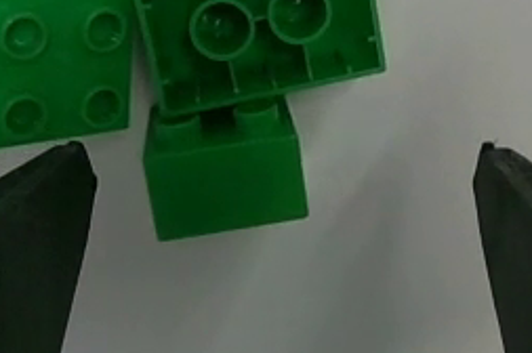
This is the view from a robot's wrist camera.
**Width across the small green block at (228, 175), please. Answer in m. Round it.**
It's about 0.03 m across.

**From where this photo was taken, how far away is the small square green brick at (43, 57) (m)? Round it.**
I'd say 0.16 m.

